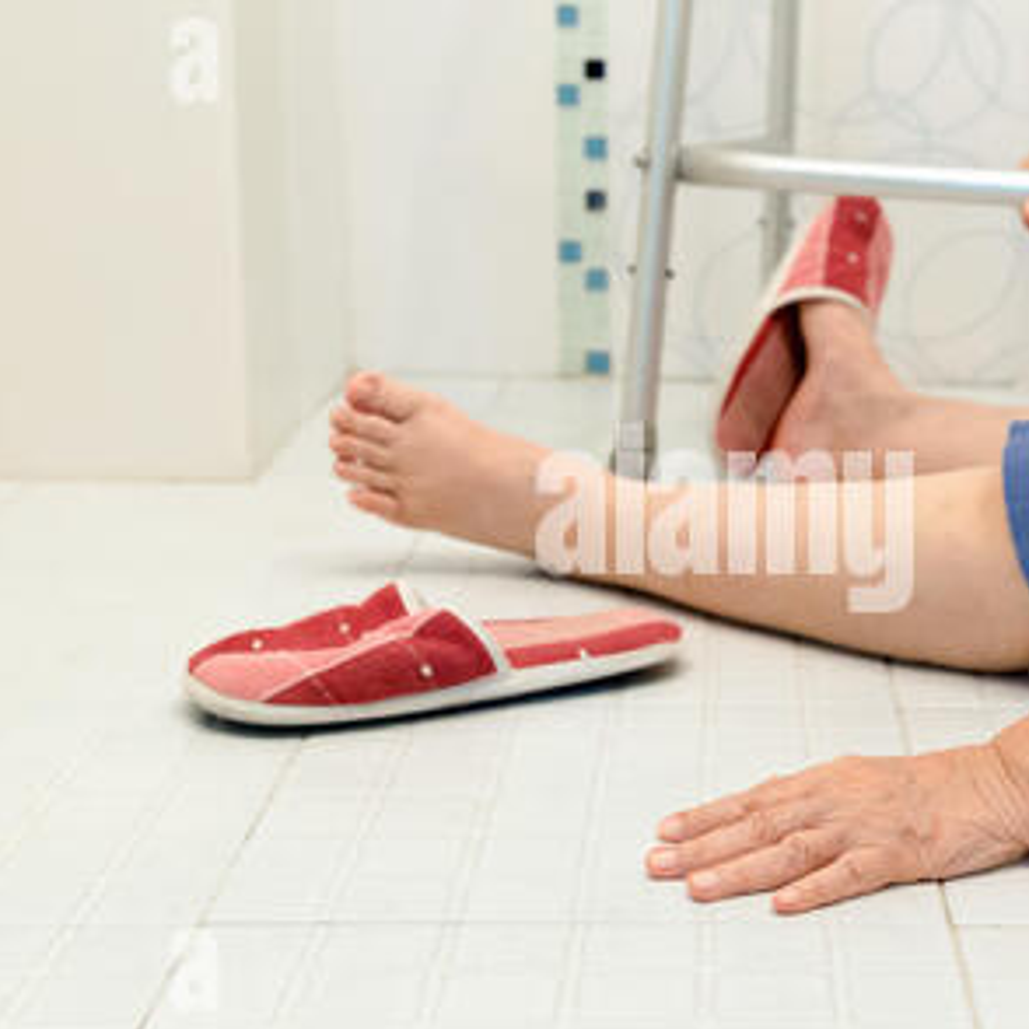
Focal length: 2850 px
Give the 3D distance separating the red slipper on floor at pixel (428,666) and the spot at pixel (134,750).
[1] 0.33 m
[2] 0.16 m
2

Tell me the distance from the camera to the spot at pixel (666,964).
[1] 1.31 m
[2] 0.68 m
1

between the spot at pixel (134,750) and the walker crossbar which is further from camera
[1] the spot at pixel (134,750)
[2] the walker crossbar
2

